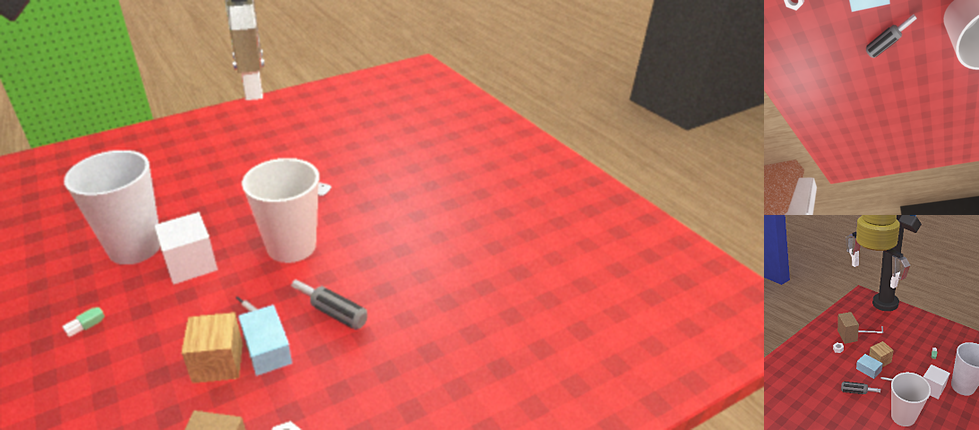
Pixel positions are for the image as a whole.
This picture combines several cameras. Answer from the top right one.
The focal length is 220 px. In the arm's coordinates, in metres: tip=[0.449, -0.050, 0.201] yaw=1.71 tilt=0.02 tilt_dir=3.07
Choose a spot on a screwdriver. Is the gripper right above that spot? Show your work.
Screwdriver: at (887, 38)
Spot straight below the gripper: (872, 10)
Gap right in the picture ≈ 0.025 m
Gap up in the picture ≈ -0.036 m
Picture right, in the arm's axes = (cos(yaw), sin(yaw)) = (cos(1.71), sin(1.71)) = (-0.139, 0.990)
Picture up, in the arm's axes = (-sin(yaw), cos(yaw)) = (-0.990, -0.139)
Move = gap right * picture right + gap up * picture up = 0.025 * (-0.139, 0.990) + (-0.036) * (-0.990, -0.139) = (0.032, 0.030) m
Goal = tip + move = (0.449, -0.050) + (0.032, 0.030) = (0.481, -0.020) m
Distance to move = sqrt(0.032^2 + 0.030^2) = 0.044 m
Lined up (within 0.02 m)? 0.044 >= 0.02, so no
